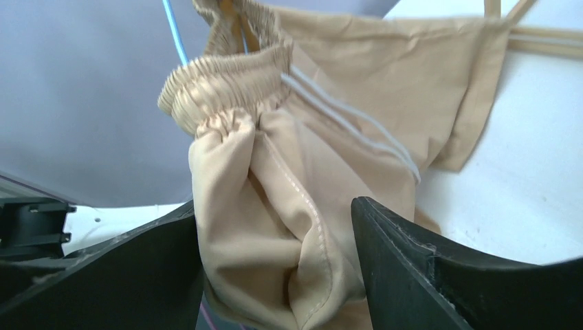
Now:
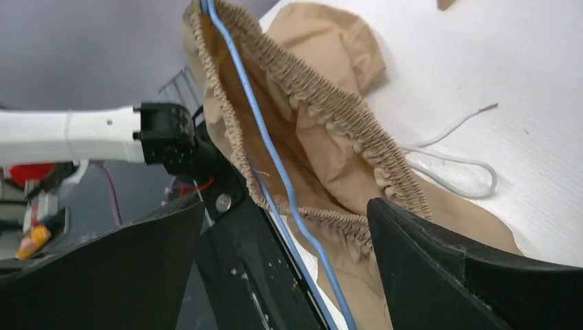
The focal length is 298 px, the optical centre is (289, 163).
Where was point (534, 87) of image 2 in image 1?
[542, 163]
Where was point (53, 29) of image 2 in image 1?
[127, 136]
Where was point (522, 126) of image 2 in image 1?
[540, 196]
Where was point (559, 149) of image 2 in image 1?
[578, 215]
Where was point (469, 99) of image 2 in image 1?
[490, 175]
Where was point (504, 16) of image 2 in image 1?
[503, 106]
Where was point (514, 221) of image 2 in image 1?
hidden
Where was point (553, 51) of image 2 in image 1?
[550, 134]
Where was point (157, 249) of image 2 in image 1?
on the gripper
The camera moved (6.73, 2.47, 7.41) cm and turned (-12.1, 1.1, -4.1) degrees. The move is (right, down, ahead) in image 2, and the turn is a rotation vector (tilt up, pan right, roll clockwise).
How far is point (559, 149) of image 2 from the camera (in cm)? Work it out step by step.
Match in image 1: (578, 215)
Lens distortion: small
Corrected for the turn = (578, 215) rotated by (12.1, -1.1, 4.1) degrees = (559, 171)
Parallax in y = 171 − 149 = 22 px
Pixels from centre = 171 − 163 = 8 px
Depth = (focal length × move down − pixels from centre × move ahead) ÷ parallax = (298 × 2.47 − 8 × 7.41) ÷ 22 = (736.06 − 59.28) ÷ 22 = 676.78 ÷ 22 = 30.8 cm
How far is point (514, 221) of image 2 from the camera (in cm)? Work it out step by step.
Match in image 1: hidden, so can't triangulate
Depth by eye ≈ 29.7 cm
